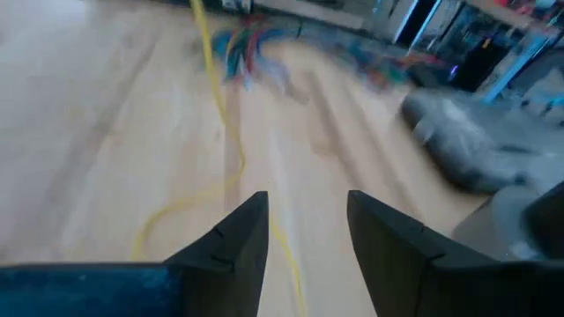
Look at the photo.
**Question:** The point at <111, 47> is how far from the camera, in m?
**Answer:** about 0.316m

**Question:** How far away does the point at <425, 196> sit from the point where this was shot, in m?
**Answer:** about 0.275m

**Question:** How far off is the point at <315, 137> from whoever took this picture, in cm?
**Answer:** about 29.6cm

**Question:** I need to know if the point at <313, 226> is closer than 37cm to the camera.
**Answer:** yes

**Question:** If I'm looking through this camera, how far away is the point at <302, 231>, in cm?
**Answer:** about 21.0cm

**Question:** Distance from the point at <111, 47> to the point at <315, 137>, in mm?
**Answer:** about 247mm

